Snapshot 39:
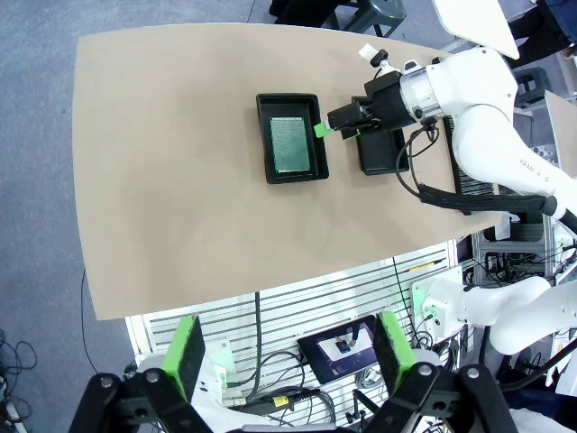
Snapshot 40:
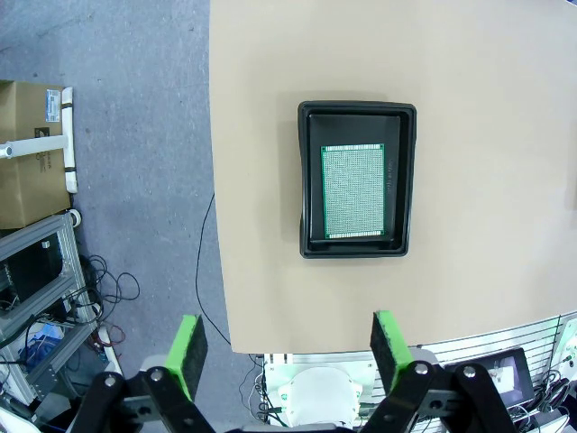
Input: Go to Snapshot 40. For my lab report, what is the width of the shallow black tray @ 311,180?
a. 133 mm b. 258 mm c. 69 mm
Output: a.
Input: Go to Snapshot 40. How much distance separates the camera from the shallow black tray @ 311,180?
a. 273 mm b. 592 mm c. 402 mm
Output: c.
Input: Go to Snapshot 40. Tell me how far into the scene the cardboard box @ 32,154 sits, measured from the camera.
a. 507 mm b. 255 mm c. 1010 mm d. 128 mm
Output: c.
